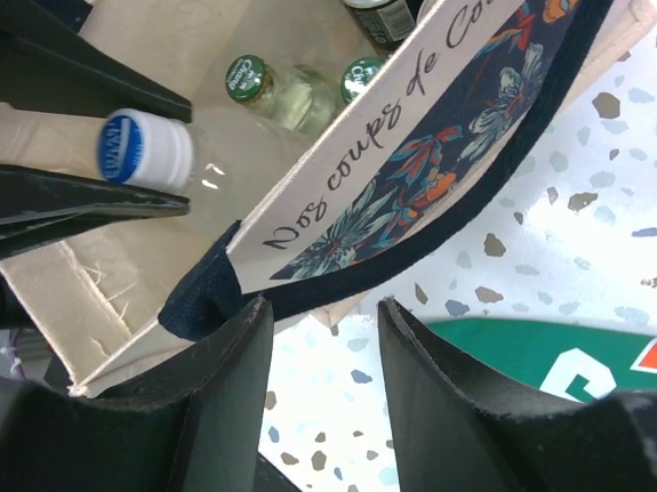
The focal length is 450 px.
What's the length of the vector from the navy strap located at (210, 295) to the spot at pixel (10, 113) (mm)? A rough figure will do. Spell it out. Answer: One hundred fifty-two millimetres
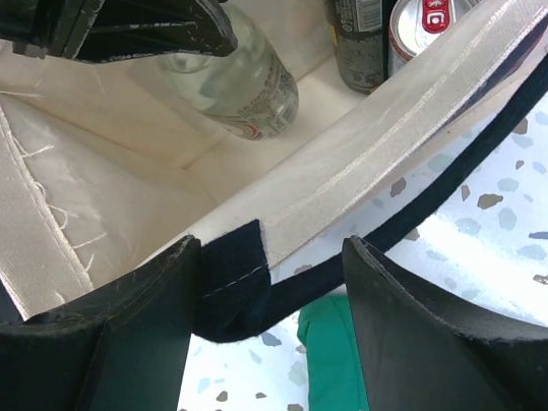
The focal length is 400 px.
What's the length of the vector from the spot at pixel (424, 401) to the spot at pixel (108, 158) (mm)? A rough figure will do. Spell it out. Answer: Two hundred thirty-three millimetres
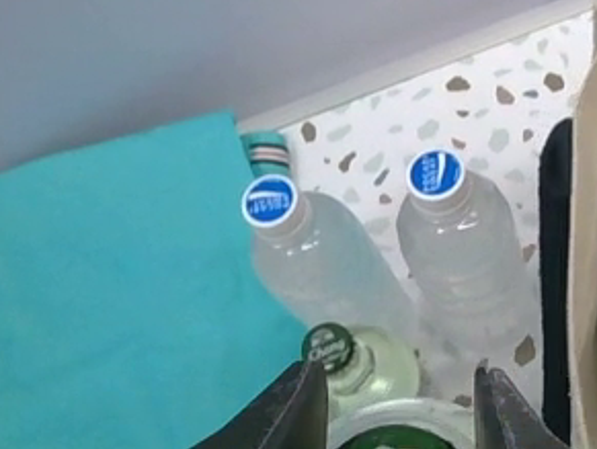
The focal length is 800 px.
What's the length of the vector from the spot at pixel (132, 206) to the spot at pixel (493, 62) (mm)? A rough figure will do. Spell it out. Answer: Three hundred eight millimetres
